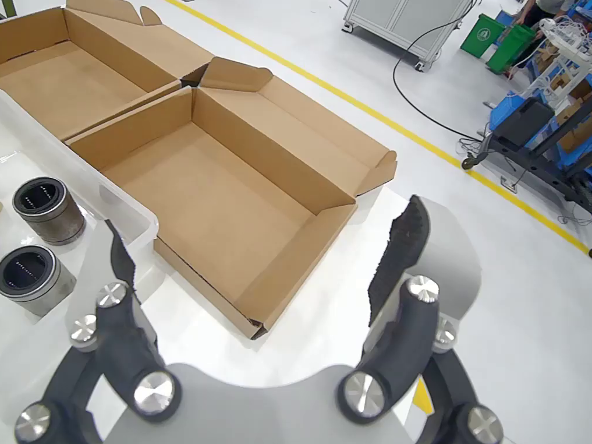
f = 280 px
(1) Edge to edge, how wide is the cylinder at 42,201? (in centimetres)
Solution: The real-world width of the cylinder at 42,201 is close to 5.7 cm.
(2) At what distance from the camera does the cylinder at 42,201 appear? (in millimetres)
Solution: From the lens, the cylinder at 42,201 is about 309 mm away.
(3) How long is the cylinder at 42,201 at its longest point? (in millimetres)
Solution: The longest measurement of the cylinder at 42,201 is around 83 mm.
